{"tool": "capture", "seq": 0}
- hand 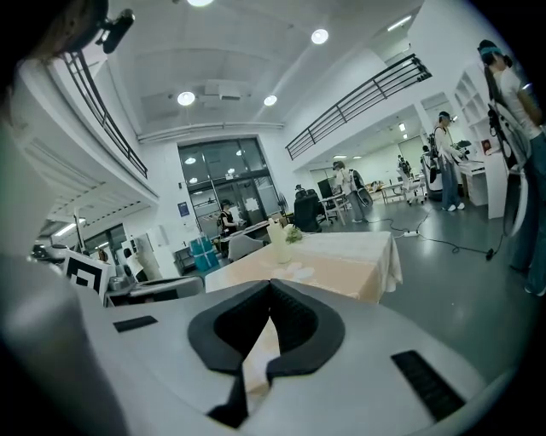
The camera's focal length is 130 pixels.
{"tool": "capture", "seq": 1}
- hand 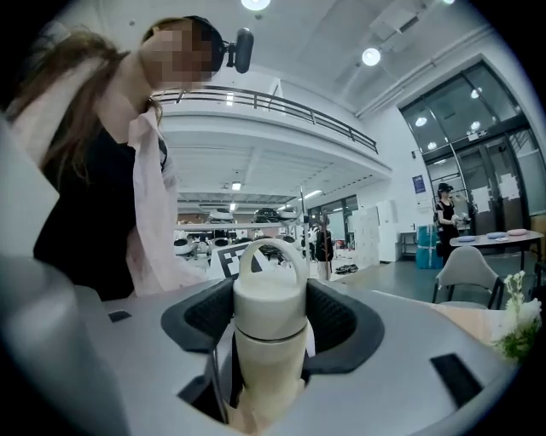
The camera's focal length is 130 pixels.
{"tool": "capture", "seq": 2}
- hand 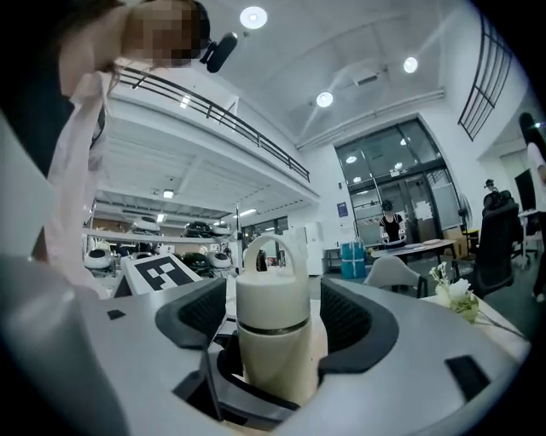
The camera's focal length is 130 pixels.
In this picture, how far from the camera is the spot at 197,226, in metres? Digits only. 1.52
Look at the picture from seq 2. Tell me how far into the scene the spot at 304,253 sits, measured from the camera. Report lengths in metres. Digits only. 4.11
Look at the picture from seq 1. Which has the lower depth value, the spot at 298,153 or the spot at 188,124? spot at 188,124
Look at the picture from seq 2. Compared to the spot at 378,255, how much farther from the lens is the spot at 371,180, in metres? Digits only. 2.11
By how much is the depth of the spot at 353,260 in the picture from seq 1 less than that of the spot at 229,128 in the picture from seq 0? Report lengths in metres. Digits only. 0.80
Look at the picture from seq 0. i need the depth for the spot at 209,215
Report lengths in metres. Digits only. 4.26
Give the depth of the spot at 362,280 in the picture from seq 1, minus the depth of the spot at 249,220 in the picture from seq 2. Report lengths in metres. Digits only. -3.87
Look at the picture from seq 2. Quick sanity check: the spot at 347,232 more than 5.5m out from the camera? no
